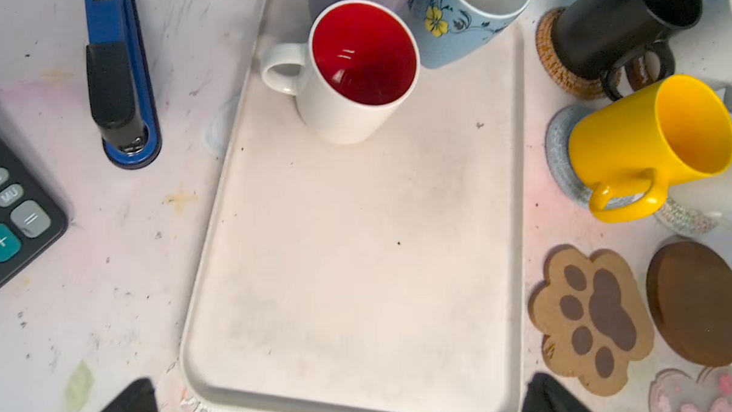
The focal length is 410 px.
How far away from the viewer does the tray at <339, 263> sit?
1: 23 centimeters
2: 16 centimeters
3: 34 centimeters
3
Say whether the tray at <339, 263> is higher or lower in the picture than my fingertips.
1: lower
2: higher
2
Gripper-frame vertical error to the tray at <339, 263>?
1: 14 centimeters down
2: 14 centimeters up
1
